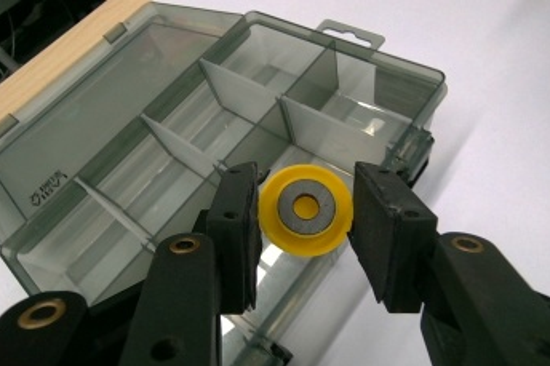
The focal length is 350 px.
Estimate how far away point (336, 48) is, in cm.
19.7
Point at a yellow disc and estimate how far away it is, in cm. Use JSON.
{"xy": [309, 245], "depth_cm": 9.1}
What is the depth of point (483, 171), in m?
0.181
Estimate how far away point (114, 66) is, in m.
0.286
